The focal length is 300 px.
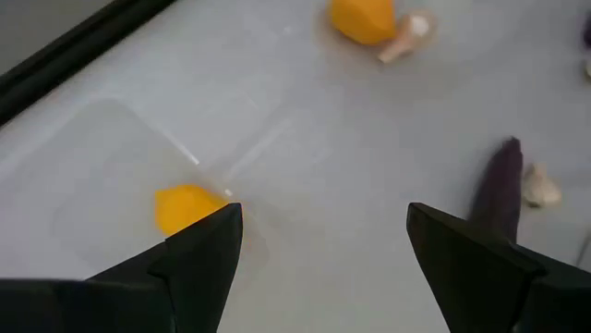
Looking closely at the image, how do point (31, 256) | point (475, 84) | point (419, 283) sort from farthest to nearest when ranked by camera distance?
1. point (475, 84)
2. point (419, 283)
3. point (31, 256)

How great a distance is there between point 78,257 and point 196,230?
0.756ft

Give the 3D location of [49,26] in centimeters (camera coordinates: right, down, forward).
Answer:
(-20.9, -12.0, 24.9)

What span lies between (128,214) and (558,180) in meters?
0.471

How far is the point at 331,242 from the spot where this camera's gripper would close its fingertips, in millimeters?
188

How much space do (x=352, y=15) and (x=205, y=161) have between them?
0.653 ft

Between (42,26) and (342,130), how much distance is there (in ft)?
0.912

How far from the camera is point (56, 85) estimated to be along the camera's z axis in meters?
0.257

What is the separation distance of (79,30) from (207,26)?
4.21 inches

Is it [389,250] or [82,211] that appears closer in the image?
[82,211]

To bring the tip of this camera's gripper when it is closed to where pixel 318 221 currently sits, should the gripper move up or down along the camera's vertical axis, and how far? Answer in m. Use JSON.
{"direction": "down", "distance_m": 0.031}

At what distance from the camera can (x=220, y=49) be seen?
291 mm

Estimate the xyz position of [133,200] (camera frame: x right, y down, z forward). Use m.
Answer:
(-0.143, 0.026, 0.258)

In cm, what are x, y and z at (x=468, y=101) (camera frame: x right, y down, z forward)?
(19.8, -7.9, 34.4)

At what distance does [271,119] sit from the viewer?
0.961ft

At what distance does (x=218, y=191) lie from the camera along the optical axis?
0.898ft

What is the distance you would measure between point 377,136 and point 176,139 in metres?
0.198

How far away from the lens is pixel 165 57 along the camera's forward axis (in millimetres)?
279

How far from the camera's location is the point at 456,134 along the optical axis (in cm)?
33.5

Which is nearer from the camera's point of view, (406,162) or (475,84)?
(406,162)

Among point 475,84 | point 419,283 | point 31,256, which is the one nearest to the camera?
point 31,256

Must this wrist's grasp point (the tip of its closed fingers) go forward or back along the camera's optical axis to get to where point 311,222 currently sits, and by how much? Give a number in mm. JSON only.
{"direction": "forward", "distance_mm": 178}

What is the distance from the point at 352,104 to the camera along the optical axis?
31.3 cm

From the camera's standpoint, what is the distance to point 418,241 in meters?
0.100

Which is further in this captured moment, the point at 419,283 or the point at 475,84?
the point at 475,84

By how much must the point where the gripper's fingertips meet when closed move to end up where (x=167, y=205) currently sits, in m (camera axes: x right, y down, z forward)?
(-0.105, 0.007, 0.108)

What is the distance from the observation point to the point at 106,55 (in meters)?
0.268
